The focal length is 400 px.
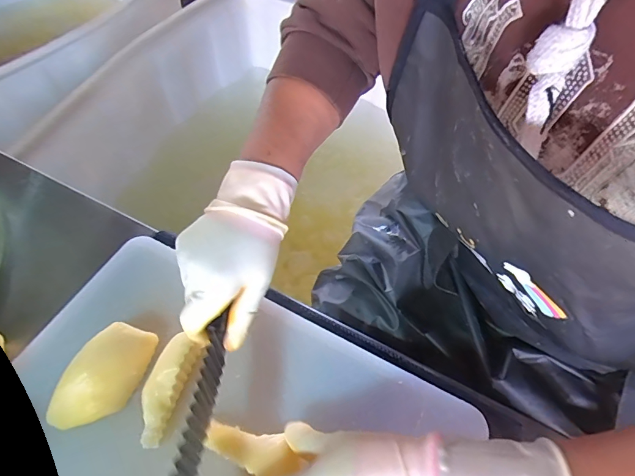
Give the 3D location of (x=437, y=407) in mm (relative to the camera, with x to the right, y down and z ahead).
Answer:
(104, 146, 344)

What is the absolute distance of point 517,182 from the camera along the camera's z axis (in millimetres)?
183

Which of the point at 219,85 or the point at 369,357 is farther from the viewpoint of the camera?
the point at 219,85

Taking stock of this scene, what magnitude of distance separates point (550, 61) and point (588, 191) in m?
0.064

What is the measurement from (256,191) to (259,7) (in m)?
0.951

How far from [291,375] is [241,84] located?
0.951 metres

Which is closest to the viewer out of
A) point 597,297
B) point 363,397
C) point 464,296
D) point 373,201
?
point 597,297

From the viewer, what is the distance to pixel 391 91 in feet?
0.916

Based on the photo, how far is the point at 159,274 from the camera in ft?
1.304

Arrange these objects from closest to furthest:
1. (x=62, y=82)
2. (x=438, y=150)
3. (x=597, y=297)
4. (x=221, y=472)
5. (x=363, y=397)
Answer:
(x=597, y=297)
(x=438, y=150)
(x=221, y=472)
(x=363, y=397)
(x=62, y=82)

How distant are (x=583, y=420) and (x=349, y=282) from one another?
25.6 cm

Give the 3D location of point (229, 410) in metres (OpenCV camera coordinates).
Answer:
(-0.073, 0.144, 0.332)

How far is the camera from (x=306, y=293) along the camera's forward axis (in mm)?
892

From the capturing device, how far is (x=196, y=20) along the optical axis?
3.065 feet

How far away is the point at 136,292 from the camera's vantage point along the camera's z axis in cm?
38.3

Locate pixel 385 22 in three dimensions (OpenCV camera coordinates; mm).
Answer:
(43, -138, 254)

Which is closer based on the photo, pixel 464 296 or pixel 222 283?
pixel 222 283

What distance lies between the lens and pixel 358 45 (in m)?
0.334

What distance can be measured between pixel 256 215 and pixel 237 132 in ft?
2.693

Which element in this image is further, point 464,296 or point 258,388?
point 464,296

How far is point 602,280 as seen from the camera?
17.5 centimetres

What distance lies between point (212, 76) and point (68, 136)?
0.396m

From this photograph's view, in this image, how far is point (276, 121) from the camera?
1.117 feet
